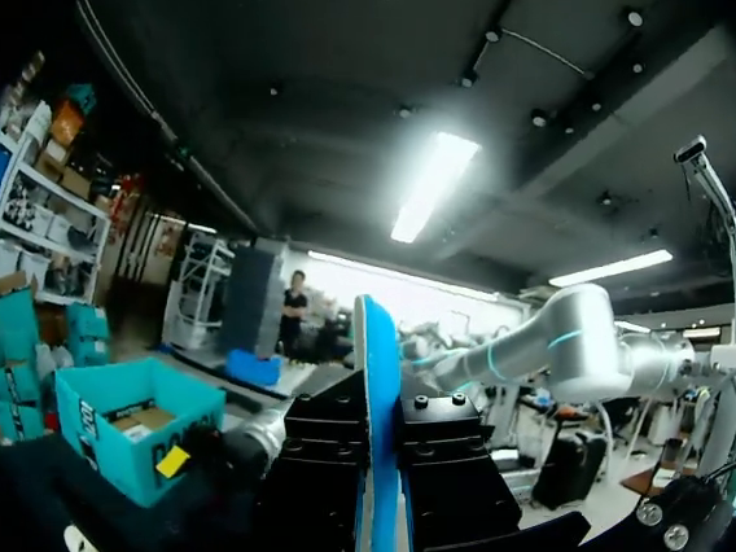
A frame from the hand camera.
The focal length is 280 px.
What distance separates the insole located at x=377, y=454 from the camera? -> About 3.2 inches.
Range to the spot at x=402, y=183? -> About 116.4 inches.
distance from camera to the spot at x=213, y=480? -> About 8.9 inches.
Now find how far the insole located at x=377, y=454 is from the spot at x=376, y=126. -> About 100.2 inches.
What's the depth to the spot at x=561, y=175? -> About 68.6 inches.
how far away is the spot at x=182, y=388 from the camera in this shot -> About 25.0 inches.
